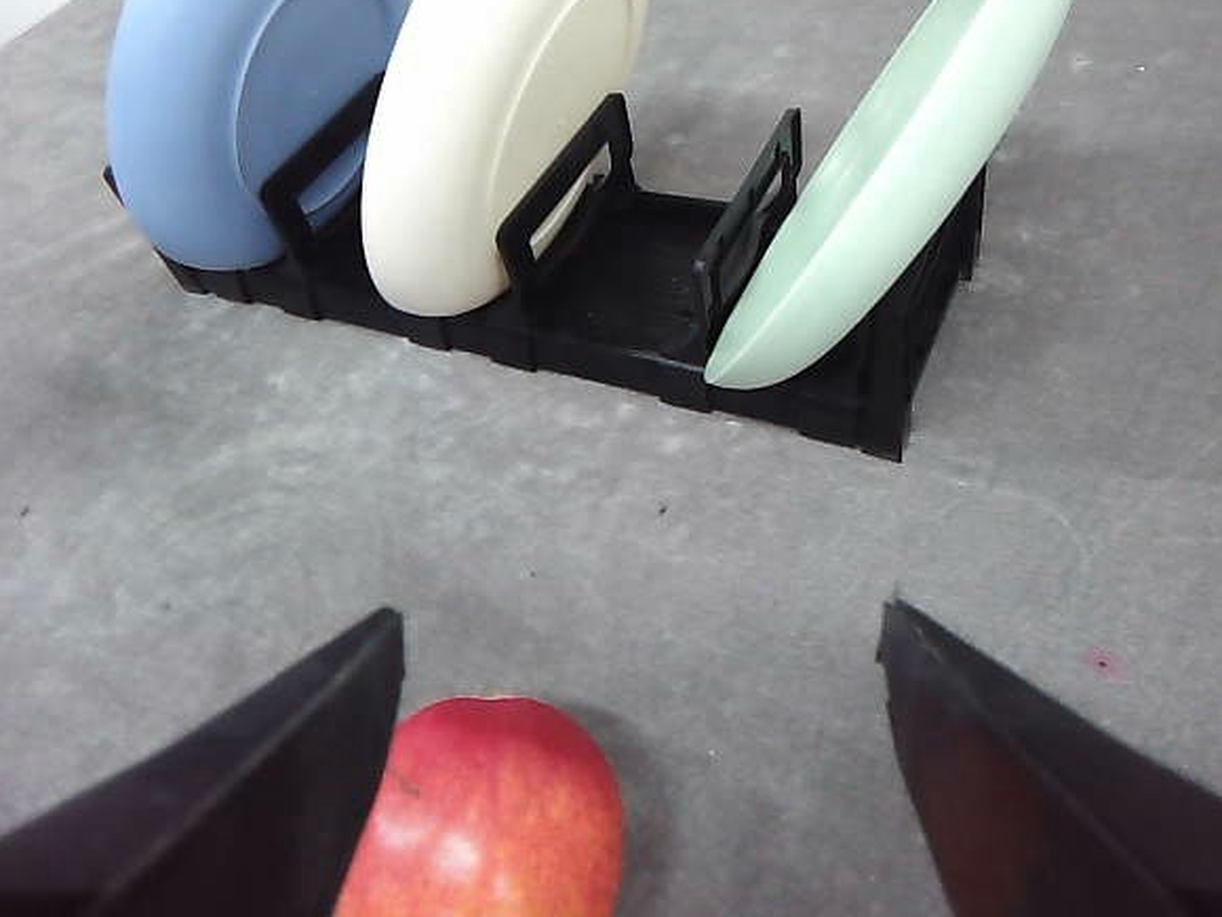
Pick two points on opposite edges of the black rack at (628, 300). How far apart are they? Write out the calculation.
Actual size ≈ 12.4 cm
Edge pixels: (544, 369), (608, 98)
Apparent size = √((608 - 544)² + (369 - 98)²) = 278 px
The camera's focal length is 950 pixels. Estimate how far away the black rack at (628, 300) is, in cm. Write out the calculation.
Depth = focal length · actual size / apparent size = 950 · 12.4 / 278 = 42.4 cm
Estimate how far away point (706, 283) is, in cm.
35.8
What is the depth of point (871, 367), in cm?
33.6
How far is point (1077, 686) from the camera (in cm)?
29.6
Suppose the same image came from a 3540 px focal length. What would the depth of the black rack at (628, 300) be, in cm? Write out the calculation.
Depth = focal length · actual size / apparent size = 3540 · 12.4 / 278 = 157.9 cm
